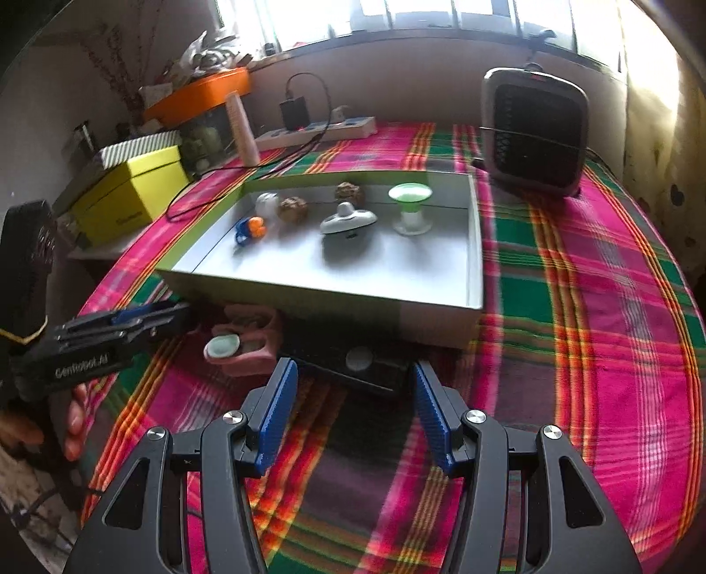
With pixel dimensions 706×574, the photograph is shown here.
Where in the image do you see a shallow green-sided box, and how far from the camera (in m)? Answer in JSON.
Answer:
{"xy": [325, 304], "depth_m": 0.141}

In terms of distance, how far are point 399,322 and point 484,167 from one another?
236 millimetres

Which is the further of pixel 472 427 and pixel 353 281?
pixel 353 281

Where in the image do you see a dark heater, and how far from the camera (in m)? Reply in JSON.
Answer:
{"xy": [537, 133], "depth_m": 0.178}

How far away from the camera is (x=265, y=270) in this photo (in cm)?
21.0

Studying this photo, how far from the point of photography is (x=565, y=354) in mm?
119

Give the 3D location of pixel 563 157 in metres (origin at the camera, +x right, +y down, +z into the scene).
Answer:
(0.207, -0.135, 0.177)

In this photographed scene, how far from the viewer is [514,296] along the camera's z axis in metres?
0.153

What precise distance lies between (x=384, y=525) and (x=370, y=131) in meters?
0.516

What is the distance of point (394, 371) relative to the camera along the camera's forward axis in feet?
0.383

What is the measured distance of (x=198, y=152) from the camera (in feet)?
1.652

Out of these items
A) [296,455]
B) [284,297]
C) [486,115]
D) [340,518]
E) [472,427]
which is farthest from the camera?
[486,115]

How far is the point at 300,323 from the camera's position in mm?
156

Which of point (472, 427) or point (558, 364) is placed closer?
point (472, 427)

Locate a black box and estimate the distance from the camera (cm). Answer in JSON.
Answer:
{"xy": [353, 361], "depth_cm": 12.5}

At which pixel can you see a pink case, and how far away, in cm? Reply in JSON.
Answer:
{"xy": [239, 348], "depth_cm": 14.2}

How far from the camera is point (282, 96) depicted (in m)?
0.520

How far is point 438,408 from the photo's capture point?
8.1 cm

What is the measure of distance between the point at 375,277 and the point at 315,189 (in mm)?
128

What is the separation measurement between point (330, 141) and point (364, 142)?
0.229ft

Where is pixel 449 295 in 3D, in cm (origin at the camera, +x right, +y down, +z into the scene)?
(6.1, -0.1, 16.1)
